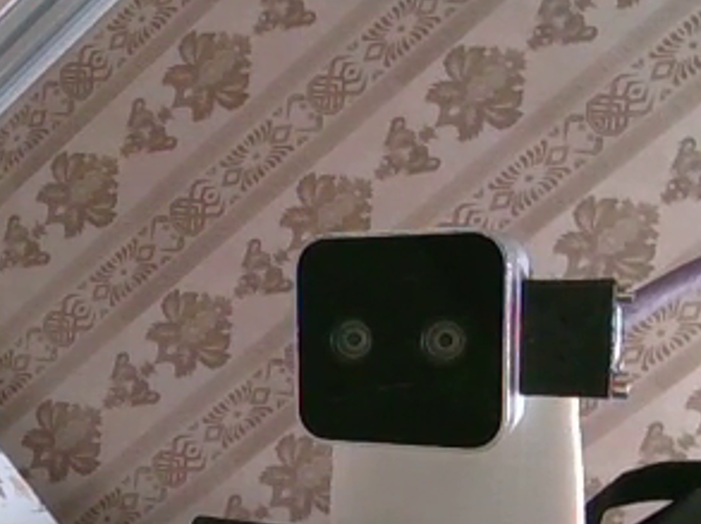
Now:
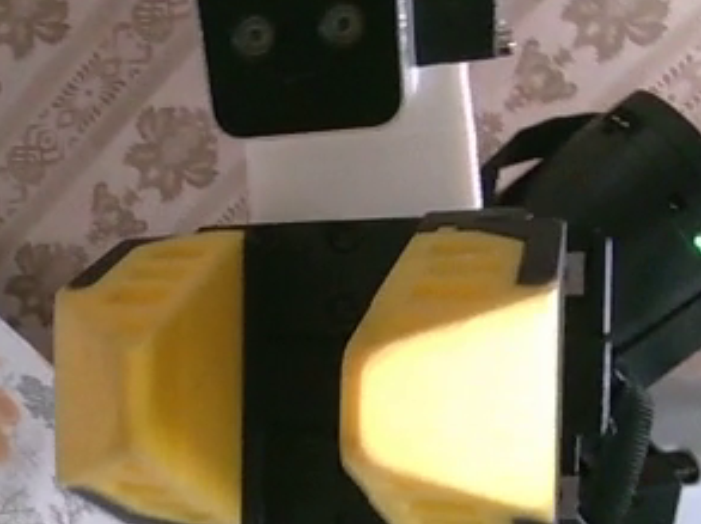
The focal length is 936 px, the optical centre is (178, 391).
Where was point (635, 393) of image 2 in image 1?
out of view
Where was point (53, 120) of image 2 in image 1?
[201, 433]
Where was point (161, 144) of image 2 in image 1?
[296, 468]
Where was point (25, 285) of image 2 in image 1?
out of view
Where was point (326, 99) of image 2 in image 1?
moved
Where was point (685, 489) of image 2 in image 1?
out of view
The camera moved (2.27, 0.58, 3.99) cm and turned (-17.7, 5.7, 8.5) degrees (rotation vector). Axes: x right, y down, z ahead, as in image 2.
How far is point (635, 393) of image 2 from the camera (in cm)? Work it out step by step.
Same point in image 1: out of view, so can't triangulate
Estimated depth: about 27.1 cm
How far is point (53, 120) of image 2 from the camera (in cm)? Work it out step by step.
Same point in image 1: (201, 433)
Lens distortion: small
Without the rotation = (201, 433) rotated by (17.7, -5.7, -8.5) degrees = (91, 142)
Shift in x = 91 - 53 = 38 px
Pixels from centre = 91 - 178 = -87 px
Depth = (focal length * move right - pixels from centre * move ahead) / shift = (936 * 2.27 - (-87) * 3.99) / 38 = (2124.72 - (-347.13)) / 38 = 2471.85 / 38 = 65.0 cm
